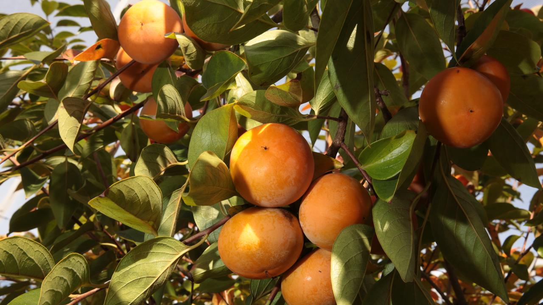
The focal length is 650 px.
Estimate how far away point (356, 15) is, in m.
0.489
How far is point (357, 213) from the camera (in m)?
0.515
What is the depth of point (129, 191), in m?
0.505
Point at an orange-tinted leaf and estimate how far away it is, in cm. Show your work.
Location: (100, 50)
Opposite edges: (74, 59), (120, 44)
Span in the image = sqrt((120 - 74)^2 + (59 - 44)^2) = 48 px
Real span ≈ 5.1 cm
Distance = focal length * real span / span in the image = 650 * 5.1 / 48 = 69.1 cm
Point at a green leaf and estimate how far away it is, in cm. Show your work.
Location: (465, 236)
Opposite edges: (442, 172), (506, 302)
Span in the image = sqrt((506 - 442)^2 + (302 - 172)^2) = 145 px
Real span ≈ 12.4 cm
Distance = focal length * real span / span in the image = 650 * 12.4 / 145 = 55.6 cm
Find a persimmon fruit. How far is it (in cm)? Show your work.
Location: (261, 242)
Opposite edges: (219, 251), (302, 233)
Span in the image = sqrt((302 - 219)^2 + (251 - 233)^2) = 85 px
Real span ≈ 6.6 cm
Distance = focal length * real span / span in the image = 650 * 6.6 / 85 = 50.5 cm
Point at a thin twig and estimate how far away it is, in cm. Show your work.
Location: (206, 231)
Opposite edges: (183, 243), (230, 216)
Span in the image = sqrt((230 - 183)^2 + (243 - 216)^2) = 54 px
Real span ≈ 4.5 cm
Distance = focal length * real span / span in the image = 650 * 4.5 / 54 = 54.2 cm
